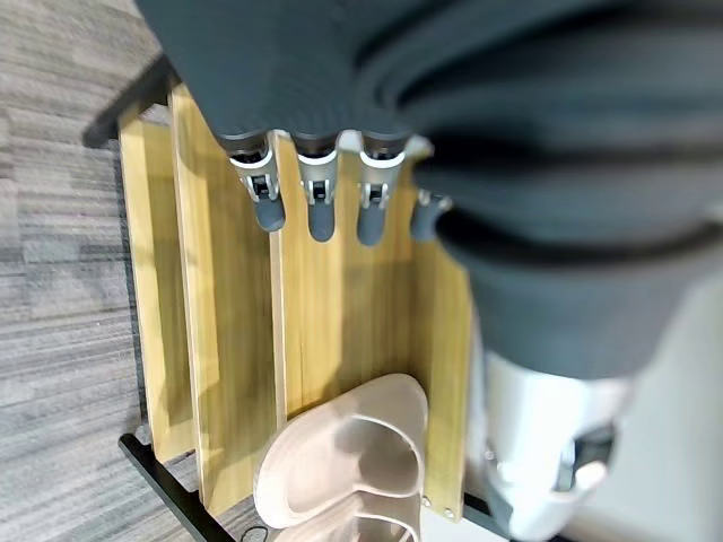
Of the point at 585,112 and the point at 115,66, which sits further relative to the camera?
the point at 115,66

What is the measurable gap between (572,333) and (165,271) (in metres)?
0.581

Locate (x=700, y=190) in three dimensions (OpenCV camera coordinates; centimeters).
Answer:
(3.7, -1.2, 3.9)

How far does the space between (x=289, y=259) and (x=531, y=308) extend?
0.838 ft

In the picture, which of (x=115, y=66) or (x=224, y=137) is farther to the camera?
(x=115, y=66)

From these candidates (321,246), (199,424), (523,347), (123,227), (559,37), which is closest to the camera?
(559,37)

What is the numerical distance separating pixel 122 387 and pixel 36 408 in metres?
0.107

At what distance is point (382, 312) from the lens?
1.319 ft

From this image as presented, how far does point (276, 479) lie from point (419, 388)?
0.208 meters

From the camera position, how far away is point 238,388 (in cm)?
44.9

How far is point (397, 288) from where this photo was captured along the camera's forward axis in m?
0.417

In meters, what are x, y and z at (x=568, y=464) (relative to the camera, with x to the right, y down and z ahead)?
(0.052, 0.045, 0.090)

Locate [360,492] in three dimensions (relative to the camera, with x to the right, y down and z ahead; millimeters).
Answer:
(-7, 199, 349)

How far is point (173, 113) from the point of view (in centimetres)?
36.4

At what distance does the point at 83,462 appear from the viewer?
54.8 cm

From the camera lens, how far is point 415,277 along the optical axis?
0.426 meters

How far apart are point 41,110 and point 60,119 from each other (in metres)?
0.022

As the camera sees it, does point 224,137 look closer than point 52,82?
Yes

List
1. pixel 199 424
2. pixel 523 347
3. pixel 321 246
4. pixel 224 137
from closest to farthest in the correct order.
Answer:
pixel 523 347 < pixel 224 137 < pixel 321 246 < pixel 199 424

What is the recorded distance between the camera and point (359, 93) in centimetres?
6.4

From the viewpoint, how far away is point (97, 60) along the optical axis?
0.505 meters

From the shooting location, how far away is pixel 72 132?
495 mm

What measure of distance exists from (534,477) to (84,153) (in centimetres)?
66.5
